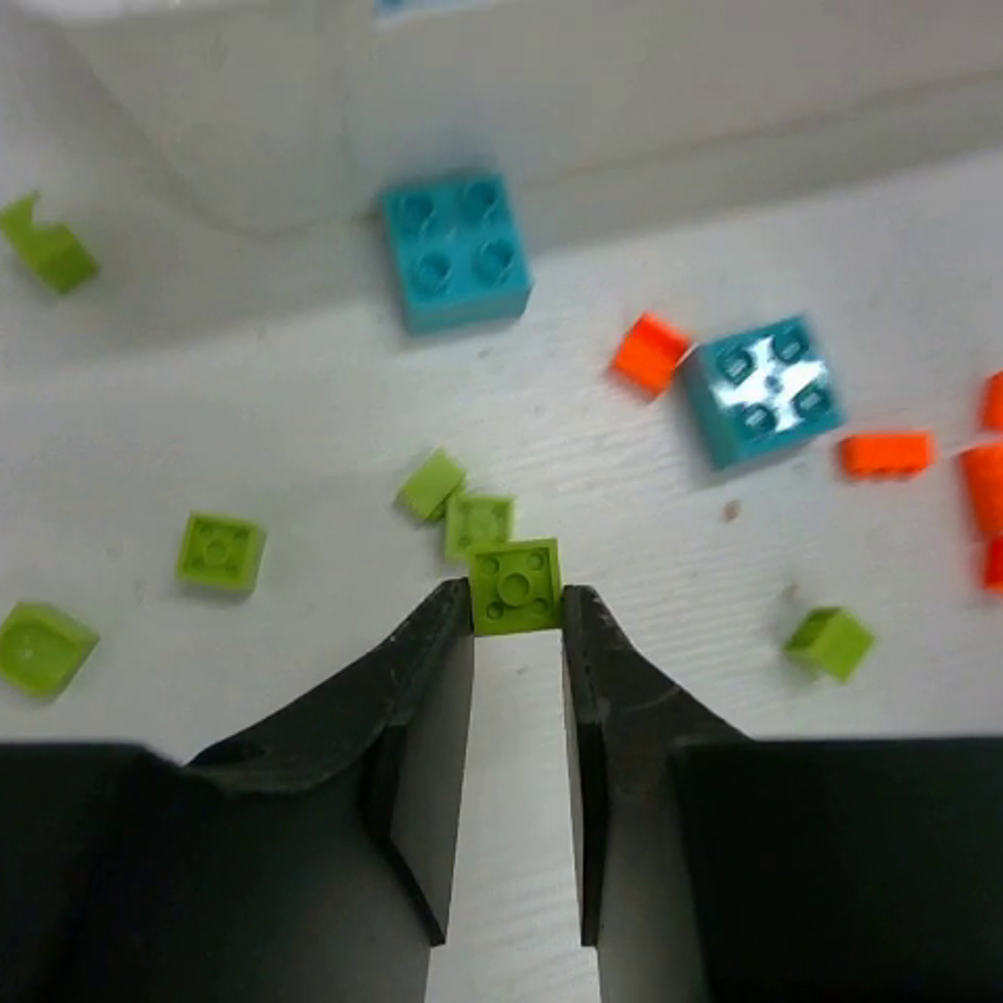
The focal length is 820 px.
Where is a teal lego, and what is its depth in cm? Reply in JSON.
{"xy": [759, 387], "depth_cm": 20.9}
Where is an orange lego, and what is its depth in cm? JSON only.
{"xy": [652, 350], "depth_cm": 22.0}
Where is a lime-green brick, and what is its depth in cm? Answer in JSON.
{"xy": [40, 646], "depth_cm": 18.2}
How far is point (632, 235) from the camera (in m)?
0.230
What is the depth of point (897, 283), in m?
0.242
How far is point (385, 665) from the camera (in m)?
0.101
